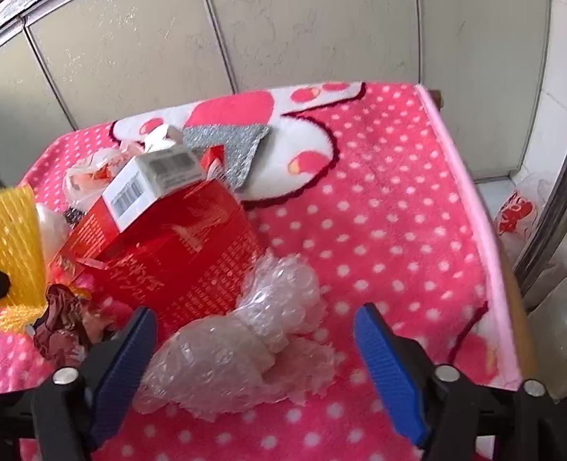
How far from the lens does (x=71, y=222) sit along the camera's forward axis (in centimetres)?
22.7

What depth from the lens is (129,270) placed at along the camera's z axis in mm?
140

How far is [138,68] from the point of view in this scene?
54.7cm

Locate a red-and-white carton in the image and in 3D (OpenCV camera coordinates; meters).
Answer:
(148, 183), at (-0.057, -0.020, 0.130)

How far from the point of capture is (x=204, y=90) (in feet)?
1.967

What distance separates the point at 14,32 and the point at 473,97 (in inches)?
40.49

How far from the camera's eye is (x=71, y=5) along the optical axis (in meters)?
0.418

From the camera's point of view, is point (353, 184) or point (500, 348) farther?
point (353, 184)

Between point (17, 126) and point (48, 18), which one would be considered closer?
point (48, 18)

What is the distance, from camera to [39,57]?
0.481 m

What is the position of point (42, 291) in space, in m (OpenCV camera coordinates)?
(-0.140, 0.037, 0.153)

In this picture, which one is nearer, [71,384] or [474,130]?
[71,384]

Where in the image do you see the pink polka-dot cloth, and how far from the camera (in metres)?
(393,208), 0.215 metres

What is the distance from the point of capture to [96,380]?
6.6 cm

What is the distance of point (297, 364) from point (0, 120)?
2.939 feet

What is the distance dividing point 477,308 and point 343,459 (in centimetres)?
10.3

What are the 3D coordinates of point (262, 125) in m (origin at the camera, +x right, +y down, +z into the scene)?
(-0.018, -0.095, 0.289)

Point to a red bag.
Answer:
(185,263)

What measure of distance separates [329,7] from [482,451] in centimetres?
63.0

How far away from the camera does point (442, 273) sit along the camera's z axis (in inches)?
6.92
